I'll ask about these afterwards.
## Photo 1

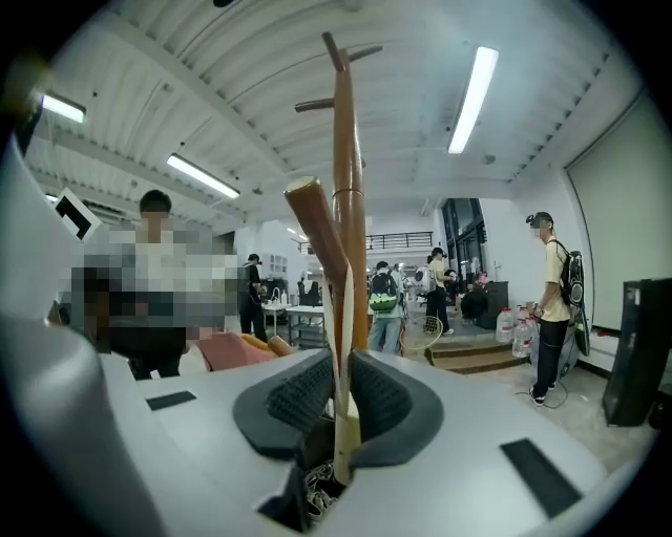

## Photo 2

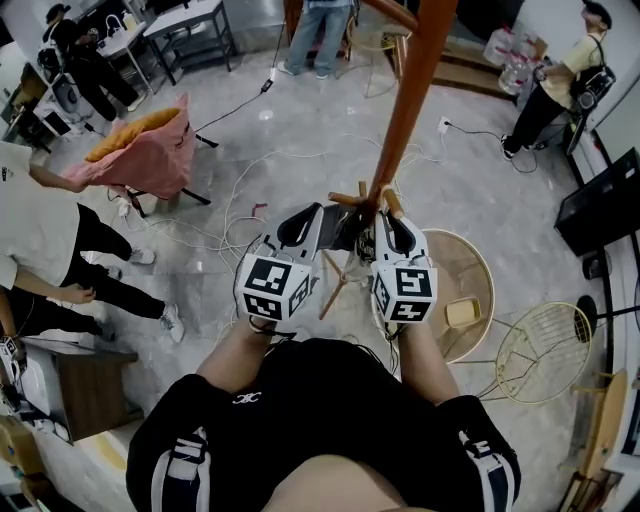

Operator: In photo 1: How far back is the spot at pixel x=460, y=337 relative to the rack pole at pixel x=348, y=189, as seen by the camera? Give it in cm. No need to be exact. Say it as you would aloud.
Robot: Two hundred five centimetres
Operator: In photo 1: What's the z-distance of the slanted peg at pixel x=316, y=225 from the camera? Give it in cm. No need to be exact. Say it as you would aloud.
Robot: Eight centimetres
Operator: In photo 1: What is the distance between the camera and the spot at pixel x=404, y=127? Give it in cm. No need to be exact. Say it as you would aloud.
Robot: One hundred sixty-two centimetres
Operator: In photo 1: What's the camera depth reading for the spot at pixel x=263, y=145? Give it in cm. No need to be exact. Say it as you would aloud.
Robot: One hundred seventy-nine centimetres
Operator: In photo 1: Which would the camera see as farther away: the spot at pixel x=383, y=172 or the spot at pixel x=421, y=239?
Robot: The spot at pixel x=421, y=239
